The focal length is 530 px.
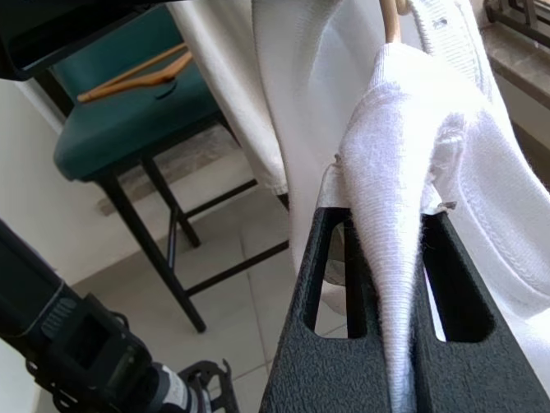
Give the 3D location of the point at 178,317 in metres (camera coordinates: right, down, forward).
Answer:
(-0.253, 0.295, 1.468)

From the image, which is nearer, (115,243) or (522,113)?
(522,113)

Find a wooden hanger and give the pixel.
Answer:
(136, 74)

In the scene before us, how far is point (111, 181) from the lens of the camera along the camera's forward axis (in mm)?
1124

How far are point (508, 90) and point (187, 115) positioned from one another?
77.1cm

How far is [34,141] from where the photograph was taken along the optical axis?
4.758 ft

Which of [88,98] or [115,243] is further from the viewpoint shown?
[115,243]

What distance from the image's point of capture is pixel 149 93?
1103 mm

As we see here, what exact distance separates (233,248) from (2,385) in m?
0.652

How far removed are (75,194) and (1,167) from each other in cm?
19.6

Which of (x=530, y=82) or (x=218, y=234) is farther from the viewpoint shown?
(x=218, y=234)

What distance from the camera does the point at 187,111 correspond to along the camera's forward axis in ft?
3.502

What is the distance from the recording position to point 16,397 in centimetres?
138.5

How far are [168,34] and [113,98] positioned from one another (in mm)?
216

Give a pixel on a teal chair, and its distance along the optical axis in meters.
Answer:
(130, 120), 1.071 meters

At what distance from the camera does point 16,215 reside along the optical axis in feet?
4.984

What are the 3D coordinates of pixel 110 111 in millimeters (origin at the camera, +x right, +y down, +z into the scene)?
(-334, -197, 1132)

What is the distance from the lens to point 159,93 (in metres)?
1.079

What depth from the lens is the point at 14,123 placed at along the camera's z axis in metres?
1.415
